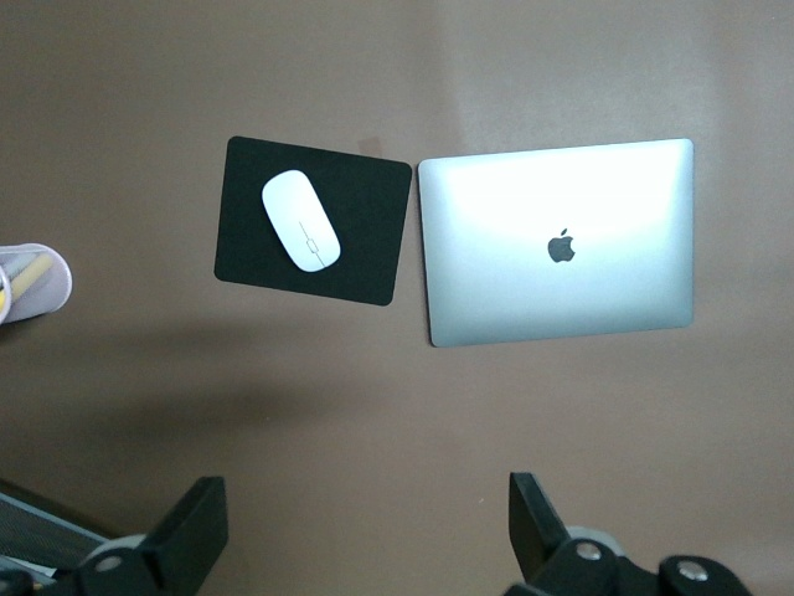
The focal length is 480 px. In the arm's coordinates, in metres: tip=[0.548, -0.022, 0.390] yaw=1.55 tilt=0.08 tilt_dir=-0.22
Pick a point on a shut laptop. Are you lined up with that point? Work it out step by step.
Shut laptop: pixel (558, 242)
Spot straight below the gripper: (397, 301)
Offset right in the image ≈ 0.183 m
Offset up in the image ≈ 0.064 m
Image right, in the arm's axes = (cos(yaw), sin(yaw)) = (cos(1.55), sin(1.55)) = (0.021, 1.000)
Image up, in the arm's axes = (-sin(yaw), cos(yaw)) = (-1.000, 0.021)
Move = offset right × image right + offset up × image up = 0.183 × (0.021, 1.000) + 0.064 × (-1.000, 0.021) = (-0.060, 0.184) m
Goal = tip + move = (0.548, -0.022) + (-0.060, 0.184) = (0.488, 0.162) m
Length of the move = √((-0.060)² + 0.184²) = 0.194 m
Lined up (within 0.02 m)? 0.194 ≥ 0.02, so no
